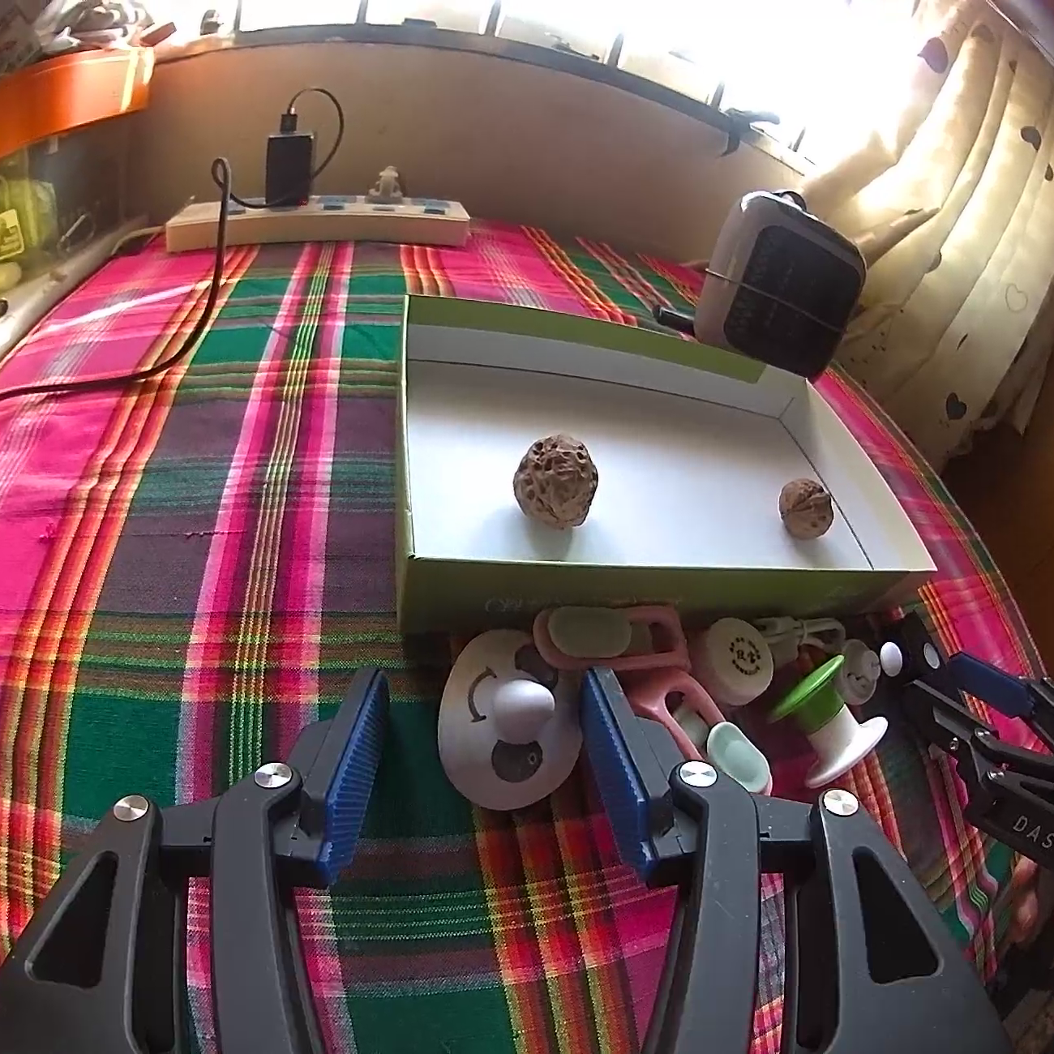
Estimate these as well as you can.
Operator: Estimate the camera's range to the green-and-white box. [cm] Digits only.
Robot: 12.5
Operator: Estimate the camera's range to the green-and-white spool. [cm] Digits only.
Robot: 11.7
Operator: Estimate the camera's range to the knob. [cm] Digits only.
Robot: 10.4
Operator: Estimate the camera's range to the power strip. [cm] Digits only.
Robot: 31.3
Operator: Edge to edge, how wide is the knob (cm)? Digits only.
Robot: 1.4
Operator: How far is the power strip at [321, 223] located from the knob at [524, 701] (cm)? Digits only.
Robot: 37.9
